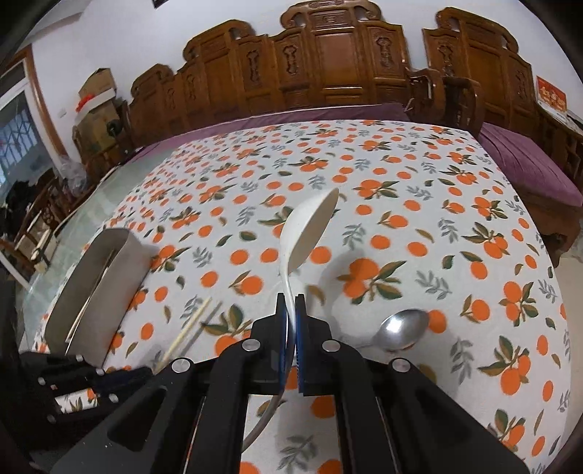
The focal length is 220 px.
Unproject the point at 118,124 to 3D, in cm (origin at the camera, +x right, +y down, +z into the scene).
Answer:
(-140.8, -99.7, 123.1)

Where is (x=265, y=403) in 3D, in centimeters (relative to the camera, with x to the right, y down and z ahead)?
(-1.8, 11.6, 13.6)

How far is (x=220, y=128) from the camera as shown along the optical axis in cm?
106.9

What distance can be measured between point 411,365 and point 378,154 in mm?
346

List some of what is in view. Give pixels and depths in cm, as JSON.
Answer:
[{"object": "holder", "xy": [105, 277], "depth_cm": 19.2}, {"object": "white ladle", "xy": [309, 229], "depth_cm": 12.8}, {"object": "chopstick", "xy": [188, 327], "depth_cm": 19.2}, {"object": "metal spoon", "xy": [403, 327], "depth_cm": 13.6}]

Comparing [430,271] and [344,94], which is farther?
[344,94]

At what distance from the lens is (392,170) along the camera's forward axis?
0.960 ft

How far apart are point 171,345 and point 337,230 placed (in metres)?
0.208

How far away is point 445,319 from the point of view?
145 millimetres

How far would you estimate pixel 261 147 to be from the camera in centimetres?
44.2

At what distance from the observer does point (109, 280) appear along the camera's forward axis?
0.197m

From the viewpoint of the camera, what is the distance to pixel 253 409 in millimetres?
133

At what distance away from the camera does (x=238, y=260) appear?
237mm

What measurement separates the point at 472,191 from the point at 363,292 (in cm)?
23.0

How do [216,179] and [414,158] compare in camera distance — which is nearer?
[414,158]

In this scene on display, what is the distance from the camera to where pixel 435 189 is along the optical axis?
0.820 ft

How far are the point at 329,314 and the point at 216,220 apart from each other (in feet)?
0.653

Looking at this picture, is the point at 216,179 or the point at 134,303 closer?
the point at 134,303
